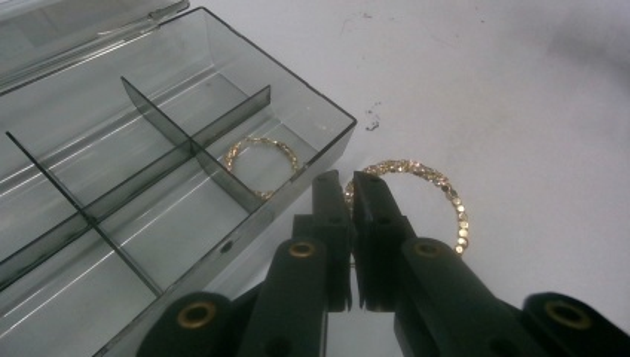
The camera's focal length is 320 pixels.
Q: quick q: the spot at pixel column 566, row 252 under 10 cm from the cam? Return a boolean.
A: false
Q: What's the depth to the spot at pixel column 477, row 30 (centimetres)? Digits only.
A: 31.5
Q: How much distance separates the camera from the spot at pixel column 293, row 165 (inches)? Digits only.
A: 7.9
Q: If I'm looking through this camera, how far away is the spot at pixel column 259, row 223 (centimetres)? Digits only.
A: 15.0
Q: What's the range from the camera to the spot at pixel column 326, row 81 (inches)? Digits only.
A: 9.6
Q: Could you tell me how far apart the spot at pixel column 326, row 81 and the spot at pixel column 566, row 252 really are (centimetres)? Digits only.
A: 19.7
